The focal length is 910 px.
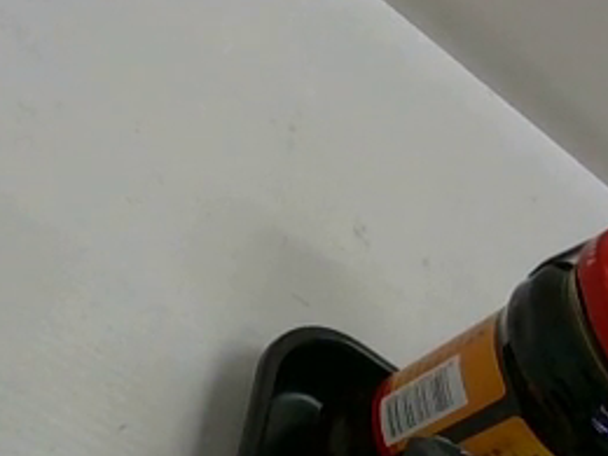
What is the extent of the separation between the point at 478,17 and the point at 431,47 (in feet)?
0.16

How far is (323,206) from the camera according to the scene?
1.408 ft

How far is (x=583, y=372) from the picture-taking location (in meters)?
0.25

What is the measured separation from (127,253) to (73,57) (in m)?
0.09

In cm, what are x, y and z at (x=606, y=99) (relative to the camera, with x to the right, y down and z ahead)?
(20.0, -8.3, 65.7)

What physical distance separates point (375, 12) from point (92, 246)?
306mm

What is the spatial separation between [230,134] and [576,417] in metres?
0.21

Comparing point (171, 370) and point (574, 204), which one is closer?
point (171, 370)

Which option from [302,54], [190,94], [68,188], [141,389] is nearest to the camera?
[141,389]

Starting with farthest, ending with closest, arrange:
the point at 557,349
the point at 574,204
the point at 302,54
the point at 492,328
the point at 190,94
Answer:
the point at 574,204 → the point at 302,54 → the point at 190,94 → the point at 492,328 → the point at 557,349

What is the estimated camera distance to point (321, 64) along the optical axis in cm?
50.1

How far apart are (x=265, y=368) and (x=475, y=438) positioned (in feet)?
0.25

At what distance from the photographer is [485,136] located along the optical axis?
58.0cm

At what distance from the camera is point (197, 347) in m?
0.33

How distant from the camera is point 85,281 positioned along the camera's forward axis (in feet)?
1.02

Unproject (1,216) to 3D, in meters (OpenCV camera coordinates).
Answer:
(-0.103, -0.004, 0.303)

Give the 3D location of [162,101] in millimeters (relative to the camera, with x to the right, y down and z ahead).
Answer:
(-61, -53, 395)

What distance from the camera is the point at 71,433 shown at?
273 mm

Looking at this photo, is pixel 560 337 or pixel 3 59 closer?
pixel 560 337

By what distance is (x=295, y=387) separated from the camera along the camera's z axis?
34.2 centimetres

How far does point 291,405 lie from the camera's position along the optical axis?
0.34 meters

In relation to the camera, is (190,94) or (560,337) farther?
(190,94)
